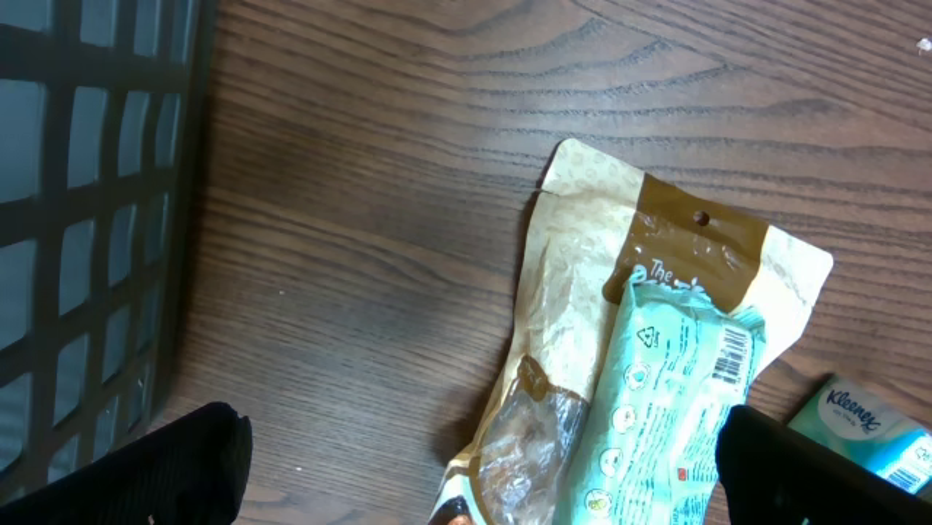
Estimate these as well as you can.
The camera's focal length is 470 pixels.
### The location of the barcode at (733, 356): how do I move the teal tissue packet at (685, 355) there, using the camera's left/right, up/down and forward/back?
Right 2.6 cm, down 0.2 cm, forward 0.8 cm

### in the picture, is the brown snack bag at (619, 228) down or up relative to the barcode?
Up

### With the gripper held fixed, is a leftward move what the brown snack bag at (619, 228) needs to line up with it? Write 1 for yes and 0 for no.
1

